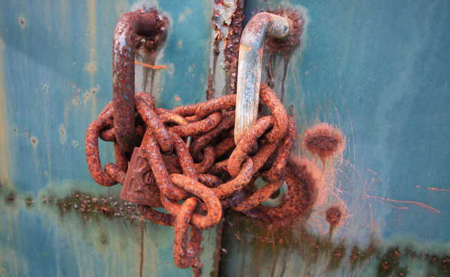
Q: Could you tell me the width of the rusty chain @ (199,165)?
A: Roughly 14.0 centimeters.
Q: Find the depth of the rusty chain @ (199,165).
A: Roughly 26.6 centimeters.
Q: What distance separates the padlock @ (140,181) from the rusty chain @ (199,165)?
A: Roughly 4.2 centimeters.
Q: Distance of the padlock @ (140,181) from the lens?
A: Roughly 25.4 centimeters.
